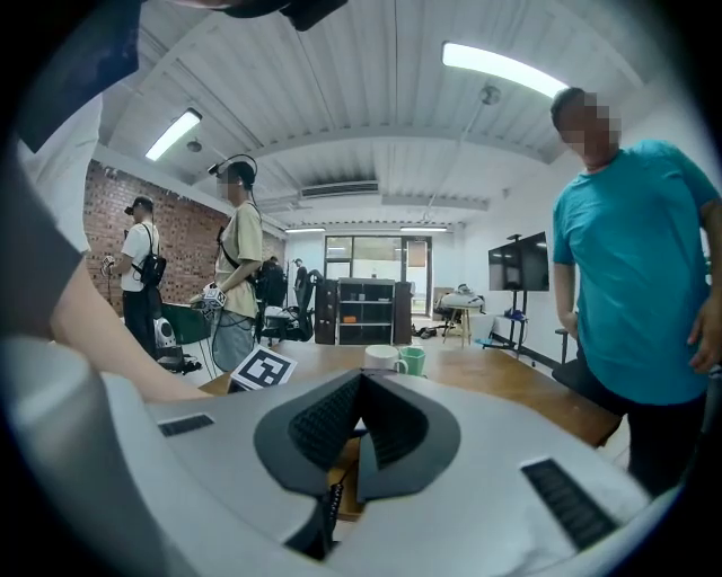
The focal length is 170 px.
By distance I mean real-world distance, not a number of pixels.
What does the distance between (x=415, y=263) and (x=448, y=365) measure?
157.70 inches

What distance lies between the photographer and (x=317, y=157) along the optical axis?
220.7 cm

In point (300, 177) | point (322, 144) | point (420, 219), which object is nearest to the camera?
point (322, 144)

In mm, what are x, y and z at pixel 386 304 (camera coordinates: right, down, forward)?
(366, 269, 2288)

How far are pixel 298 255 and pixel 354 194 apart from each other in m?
2.460

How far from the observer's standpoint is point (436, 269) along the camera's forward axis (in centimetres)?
426.5

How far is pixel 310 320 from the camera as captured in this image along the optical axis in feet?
7.018

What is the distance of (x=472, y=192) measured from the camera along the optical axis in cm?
284.2

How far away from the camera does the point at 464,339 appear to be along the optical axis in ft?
9.999

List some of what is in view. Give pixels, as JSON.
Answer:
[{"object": "coiled cord", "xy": [329, 502]}]

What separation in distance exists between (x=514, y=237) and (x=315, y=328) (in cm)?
342.4

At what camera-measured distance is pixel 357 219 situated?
432.4 centimetres

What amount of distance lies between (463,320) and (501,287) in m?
0.987

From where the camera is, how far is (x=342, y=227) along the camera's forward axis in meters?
4.386

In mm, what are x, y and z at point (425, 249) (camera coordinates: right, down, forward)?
(1755, -940, 4290)

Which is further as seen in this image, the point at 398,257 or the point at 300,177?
the point at 398,257

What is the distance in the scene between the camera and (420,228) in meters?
4.207

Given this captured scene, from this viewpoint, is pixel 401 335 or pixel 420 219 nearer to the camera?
pixel 401 335
